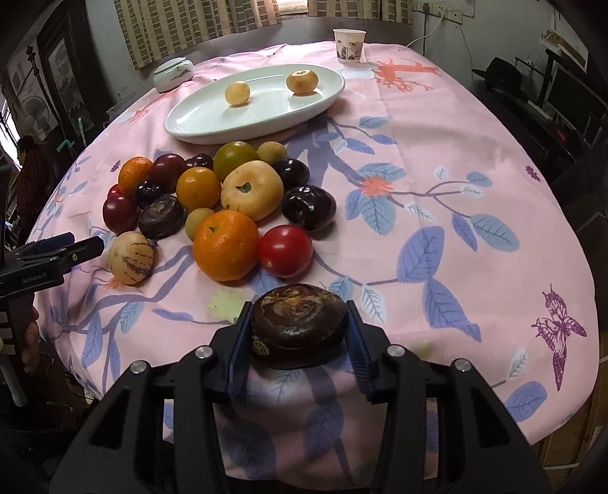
the surface at (412,252) z distance from camera: 5 inches
the surface at (308,193) z distance from camera: 6 inches
the surface at (218,75) z distance from camera: 18 inches
the surface at (413,65) z distance from camera: 14 inches
the surface at (398,207) z distance from camera: 6 inches
the surface at (262,424) z distance from camera: 3 inches
distance between the surface at (218,75) and the surface at (262,424): 26 inches
